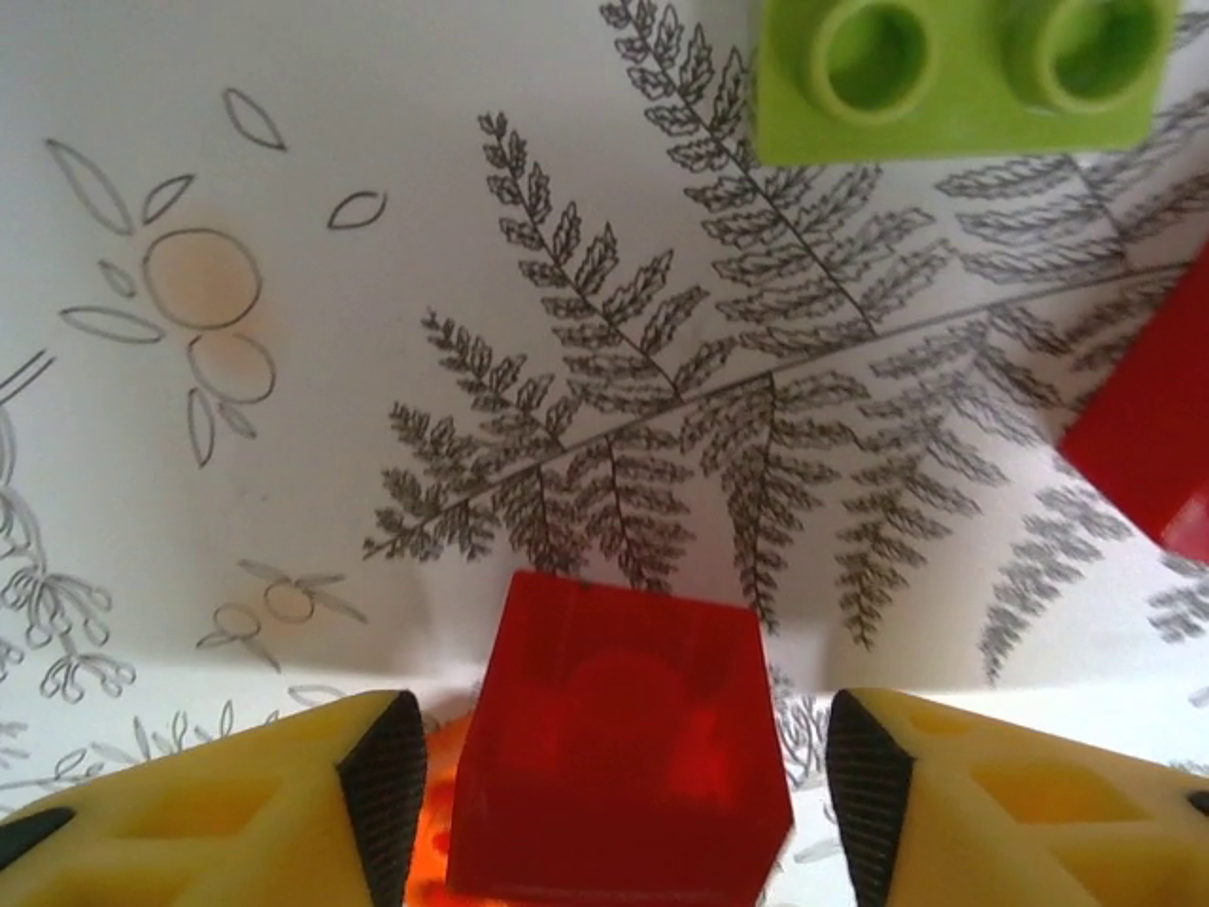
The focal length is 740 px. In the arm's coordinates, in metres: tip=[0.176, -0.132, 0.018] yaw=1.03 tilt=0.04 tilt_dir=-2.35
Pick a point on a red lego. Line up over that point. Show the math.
Red lego: at (624, 775)
Going straight down, the gripper lands at: (625, 724)
Error right in the image ~ 0.001 m
Error up in the image ~ 0.012 m (measured in the arm's xy plane; from this camera angle, the point appears below the landing spot)
Image right, in the arm's axes = (cos(yaw), sin(yaw)) = (cos(1.03), sin(1.03)) = (0.515, 0.857)
Image up, in the arm's axes = (-sin(yaw), cos(yaw)) = (-0.857, 0.515)
Move = error right * image right + error up * image up = 0.001 * (0.515, 0.857) + 0.012 * (-0.857, 0.515) = (-0.010, 0.007) m
New position = tip + move = (0.176, -0.132) + (-0.010, 0.007) = (0.166, -0.125) m
Length of the move = sqrt((-0.010)**2 + 0.007**2) = 0.012 m
Lined up already (within 0.02 m)? 0.012 < 0.02, so yes
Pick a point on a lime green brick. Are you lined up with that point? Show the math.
Lime green brick: at (862, 80)
Going straight down, the gripper lands at: (625, 724)
Error right in the image ~ 0.020 m
Error up in the image ~ 0.072 m
Image right, in the arm's axes = (cos(yaw), sin(yaw)) = (cos(1.03), sin(1.03)) = (0.515, 0.857)
Image up, in the arm's axes = (-sin(yaw), cos(yaw)) = (-0.857, 0.515)
Move = error right * image right + error up * image up = 0.020 * (0.515, 0.857) + 0.072 * (-0.857, 0.515) = (-0.051, 0.054) m
New position = tip + move = (0.176, -0.132) + (-0.051, 0.054) = (0.125, -0.078) m
Length of the move = sqrt((-0.051)**2 + 0.054**2) = 0.074 m
Lined up (within 0.02 m)? 0.074 >= 0.02, so no
